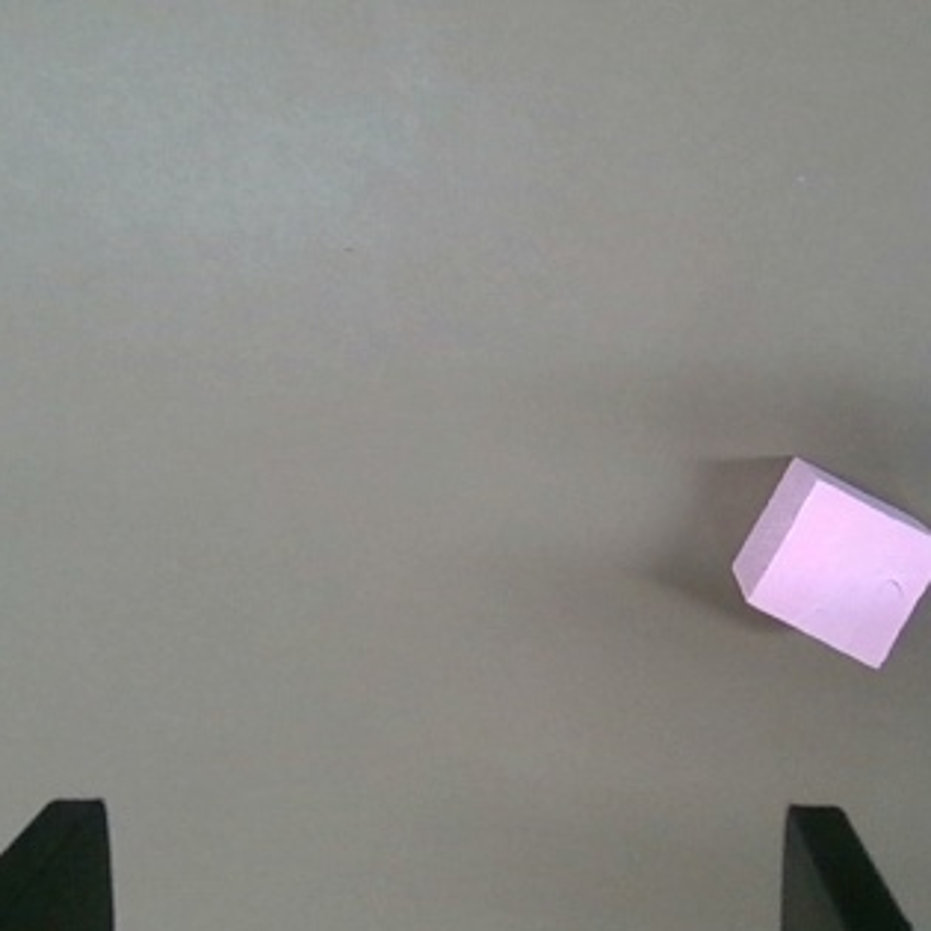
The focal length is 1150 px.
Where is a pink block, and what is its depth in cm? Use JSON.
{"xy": [840, 565], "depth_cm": 47.3}
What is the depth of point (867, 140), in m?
0.506
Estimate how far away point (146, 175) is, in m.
0.521
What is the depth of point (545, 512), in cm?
53.6
